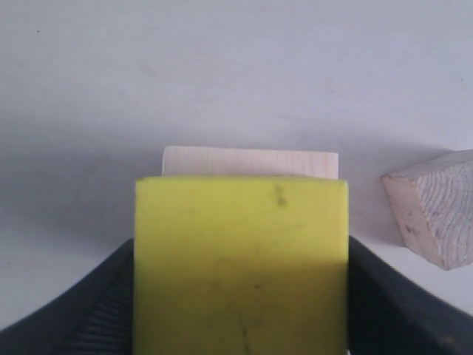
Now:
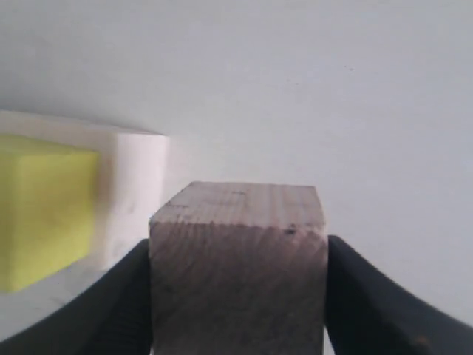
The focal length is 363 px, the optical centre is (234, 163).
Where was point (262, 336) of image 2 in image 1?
out of view
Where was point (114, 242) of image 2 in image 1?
hidden
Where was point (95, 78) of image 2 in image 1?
[204, 98]
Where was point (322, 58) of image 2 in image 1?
out of view
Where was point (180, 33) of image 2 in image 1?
[307, 34]
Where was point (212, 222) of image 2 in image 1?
moved
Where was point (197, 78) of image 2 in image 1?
[332, 82]
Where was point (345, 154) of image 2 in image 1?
out of view
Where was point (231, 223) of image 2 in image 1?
moved
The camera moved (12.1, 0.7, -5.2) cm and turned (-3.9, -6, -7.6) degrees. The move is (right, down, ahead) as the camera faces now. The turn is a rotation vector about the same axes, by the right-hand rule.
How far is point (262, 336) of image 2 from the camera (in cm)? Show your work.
Match in image 1: out of view, so can't triangulate
Depth ≈ 10.1 cm
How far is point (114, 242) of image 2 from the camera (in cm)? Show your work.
Match in image 1: hidden, so can't triangulate
Depth ≈ 21.2 cm
